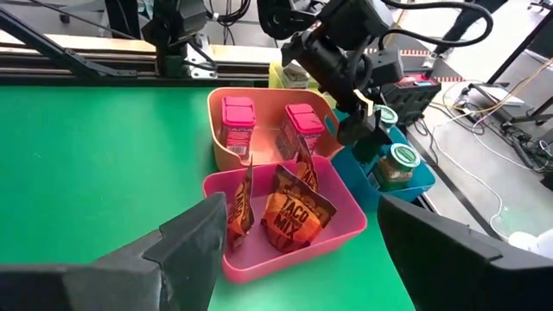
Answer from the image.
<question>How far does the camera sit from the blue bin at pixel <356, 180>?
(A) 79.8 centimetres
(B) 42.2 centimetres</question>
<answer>B</answer>
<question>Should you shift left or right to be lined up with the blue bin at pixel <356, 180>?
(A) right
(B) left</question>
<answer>A</answer>
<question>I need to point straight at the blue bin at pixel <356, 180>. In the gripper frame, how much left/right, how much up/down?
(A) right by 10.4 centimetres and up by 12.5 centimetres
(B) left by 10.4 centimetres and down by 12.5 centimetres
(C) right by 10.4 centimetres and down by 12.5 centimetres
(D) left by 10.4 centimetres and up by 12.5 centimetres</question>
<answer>C</answer>
